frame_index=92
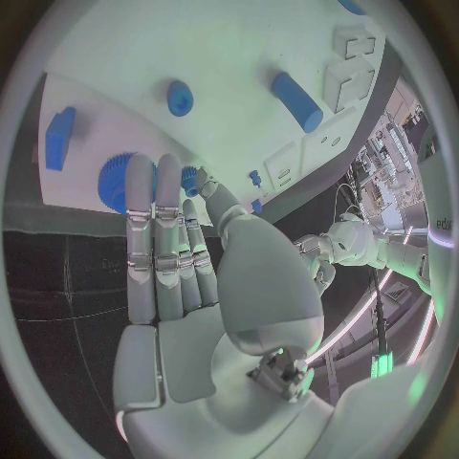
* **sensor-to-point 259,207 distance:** 30 cm
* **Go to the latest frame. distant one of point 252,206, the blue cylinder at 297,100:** point 252,206
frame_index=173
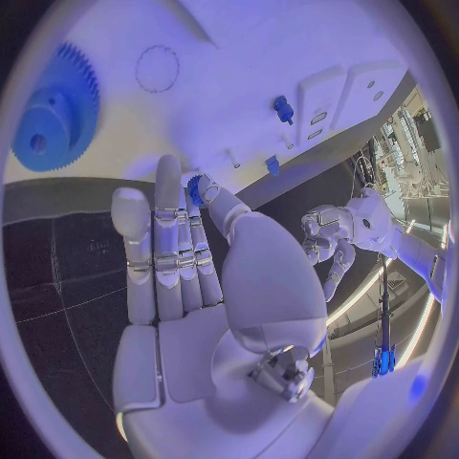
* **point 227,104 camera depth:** 8 cm
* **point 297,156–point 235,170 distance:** 15 cm
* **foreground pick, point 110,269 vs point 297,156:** point 297,156
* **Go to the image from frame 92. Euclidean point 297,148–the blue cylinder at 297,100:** 14 cm
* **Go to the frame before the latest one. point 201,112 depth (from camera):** 8 cm
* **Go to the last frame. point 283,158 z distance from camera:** 22 cm
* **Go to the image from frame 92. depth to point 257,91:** 8 cm
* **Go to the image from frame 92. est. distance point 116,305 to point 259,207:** 75 cm
